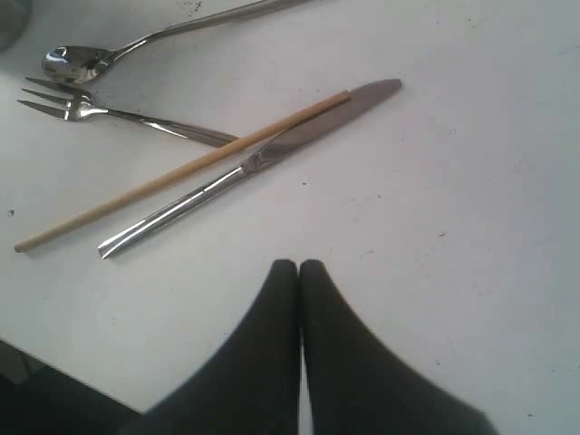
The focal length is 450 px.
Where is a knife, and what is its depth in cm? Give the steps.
Position in the image: (365, 97)
Opposite edges: (100, 256), (396, 78)
Apparent size = √((396 − 100)² + (256 − 78)²) = 345 px
Real size ≈ 21.3 cm
Depth = focal length × real size / apparent size = 450 × 21.3 / 345 = 27.8 cm
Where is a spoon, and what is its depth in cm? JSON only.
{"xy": [71, 63], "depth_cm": 31.1}
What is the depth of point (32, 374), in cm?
29.8
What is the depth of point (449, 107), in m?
0.258
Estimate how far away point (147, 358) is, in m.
0.269
